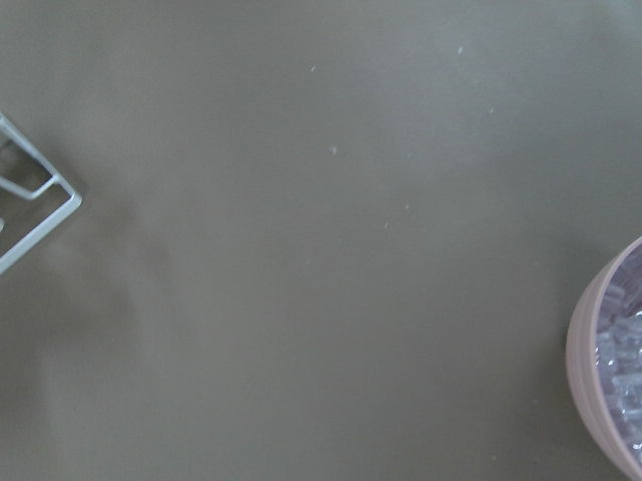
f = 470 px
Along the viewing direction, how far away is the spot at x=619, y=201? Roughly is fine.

Approximately 42 cm.

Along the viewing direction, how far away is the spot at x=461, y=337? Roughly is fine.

Approximately 38 cm.

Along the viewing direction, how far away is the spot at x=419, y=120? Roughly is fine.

Approximately 44 cm.

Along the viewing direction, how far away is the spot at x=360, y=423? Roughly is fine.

Approximately 36 cm.

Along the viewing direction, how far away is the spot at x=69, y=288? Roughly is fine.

Approximately 38 cm.

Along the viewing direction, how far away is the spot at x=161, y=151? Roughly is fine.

Approximately 42 cm.

